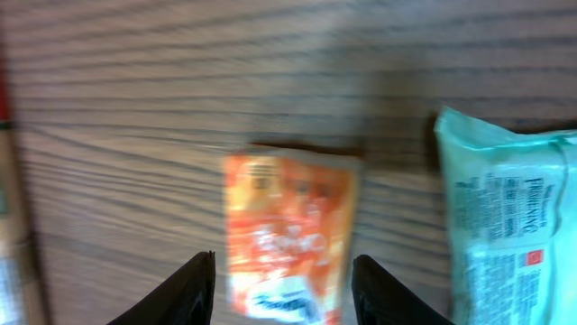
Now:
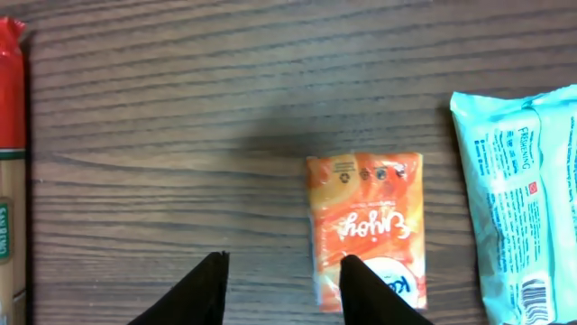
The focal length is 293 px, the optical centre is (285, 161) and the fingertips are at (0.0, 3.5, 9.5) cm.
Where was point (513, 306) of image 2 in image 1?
out of view
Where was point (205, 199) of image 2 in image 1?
[159, 186]
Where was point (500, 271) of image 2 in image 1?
out of view
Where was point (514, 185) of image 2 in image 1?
[503, 250]
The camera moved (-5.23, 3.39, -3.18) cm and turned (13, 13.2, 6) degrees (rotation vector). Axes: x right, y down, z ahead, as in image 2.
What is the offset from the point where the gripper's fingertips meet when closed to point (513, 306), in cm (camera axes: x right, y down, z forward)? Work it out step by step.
Same point in image 1: out of view, so can't triangulate
Estimated depth: about 14.2 cm
Right of the camera: about 11.2 cm
Down from the camera: about 7.1 cm
Offset = (right, down, depth) - fingertips = (11.2, 7.1, 14.2) - (0.0, 3.5, 9.5) = (11.2, 3.6, 4.7) cm
Between the fingers? no
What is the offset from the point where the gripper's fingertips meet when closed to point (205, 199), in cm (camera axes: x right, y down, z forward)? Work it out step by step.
Same point in image 1: (159, 186)
Lens distortion: small
Corrected for the turn = (159, 186) rotated by (-13, -13.2, -6) degrees = (66, 285)
Disparity in x = 66 - 205 = -139 px
Pixels from centre = 66 - 285 = -219 px
Depth = (focal length * move right - pixels from centre * move ahead) / disparity = (293 * (-5.23) - (-219) * (-3.18)) / (-139) = (-1532.39 - 696.42) / (-139) = -2228.81 / (-139) = 16.0 cm
Right of the camera = (x - centre x) * depth / focal length = (205 - 285) * 16.0 / 293 = -4.4 cm
Down from the camera = (y - centre y) * depth / focal length = (199 - 161) * 16.0 / 293 = 2.1 cm
Offset = (right, down, depth) - fingertips = (-4.4, 2.1, 16.0) - (0.0, 3.5, 9.5) = (-4.4, -1.4, 6.5) cm
Between the fingers? no
